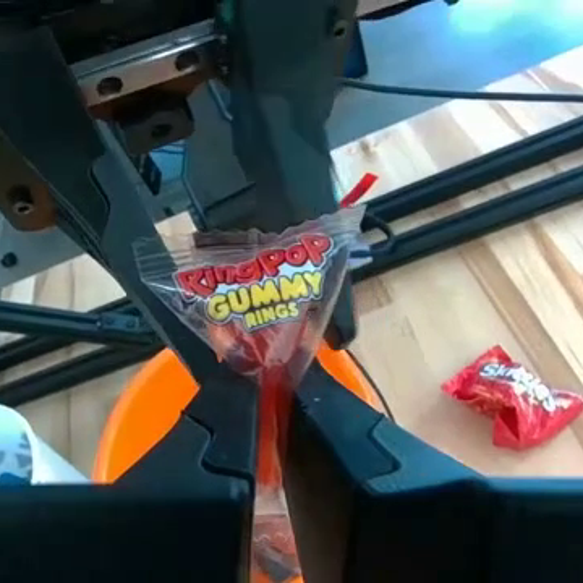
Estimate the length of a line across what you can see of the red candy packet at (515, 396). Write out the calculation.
Actual size ~ 6.9 cm
Edges: (479, 358), (552, 436)
Size in the image = sqrt((552 - 479)**2 + (436 - 358)**2) = 107 px
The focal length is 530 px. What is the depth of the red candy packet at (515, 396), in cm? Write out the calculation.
Distance = focal length * actual size / size in the image = 530 * 6.9 / 107 = 34.2 cm
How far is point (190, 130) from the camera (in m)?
0.149
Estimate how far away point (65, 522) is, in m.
0.033
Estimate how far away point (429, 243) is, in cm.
45.7
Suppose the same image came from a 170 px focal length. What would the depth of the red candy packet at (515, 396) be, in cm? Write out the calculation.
Distance = focal length * actual size / size in the image = 170 * 6.9 / 107 = 11.0 cm
